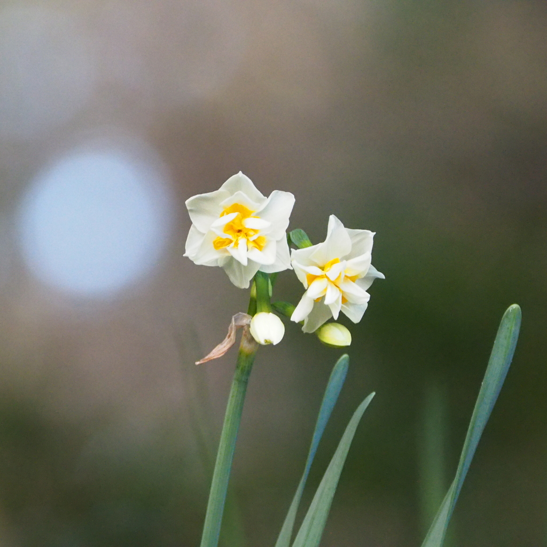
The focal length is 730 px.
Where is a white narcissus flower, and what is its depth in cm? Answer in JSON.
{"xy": [334, 275], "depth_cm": 23.0}
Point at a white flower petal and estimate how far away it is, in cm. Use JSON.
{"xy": [333, 243], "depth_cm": 23.9}
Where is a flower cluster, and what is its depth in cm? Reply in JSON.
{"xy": [266, 250], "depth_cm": 23.6}
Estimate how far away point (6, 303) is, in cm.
35.5
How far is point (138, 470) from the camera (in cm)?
35.3
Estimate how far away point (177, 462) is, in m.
0.355
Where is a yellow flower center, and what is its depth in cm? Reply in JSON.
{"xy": [239, 229], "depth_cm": 23.8}
